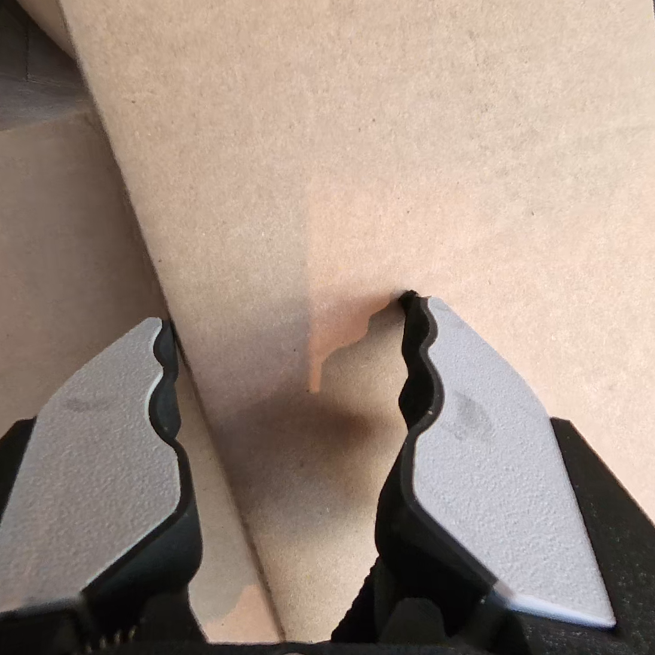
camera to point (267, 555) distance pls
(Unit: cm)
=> The camera is 13.0 cm from point (267, 555).
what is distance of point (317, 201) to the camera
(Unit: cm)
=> 13.0 cm.
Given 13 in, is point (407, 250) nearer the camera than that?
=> yes
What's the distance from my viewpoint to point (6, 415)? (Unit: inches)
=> I'd estimate 8.3 in.
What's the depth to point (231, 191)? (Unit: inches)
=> It's about 4.9 in away.
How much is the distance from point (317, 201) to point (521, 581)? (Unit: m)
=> That's roughly 0.098 m.
